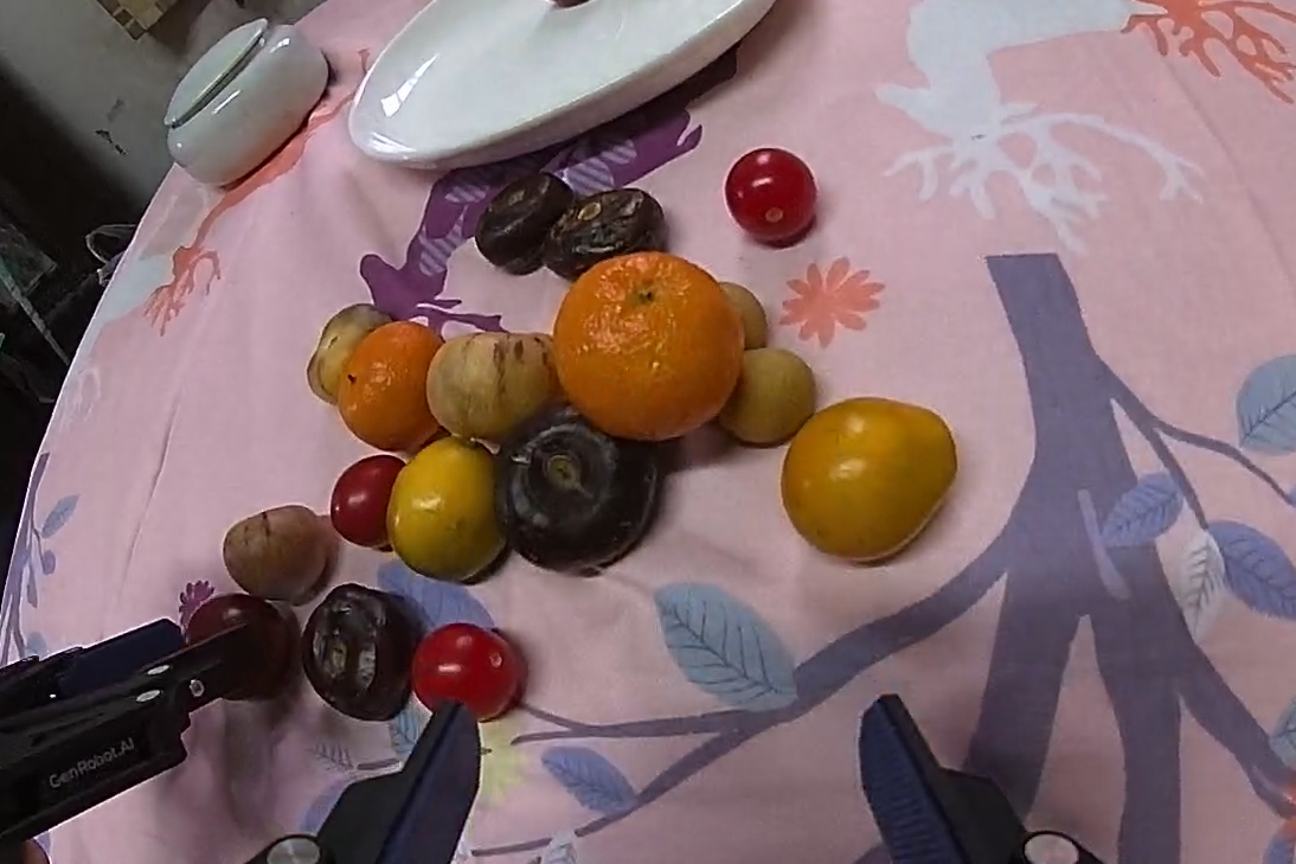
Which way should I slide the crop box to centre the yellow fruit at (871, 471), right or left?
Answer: Right
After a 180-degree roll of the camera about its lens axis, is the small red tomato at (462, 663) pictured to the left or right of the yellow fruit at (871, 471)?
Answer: Right
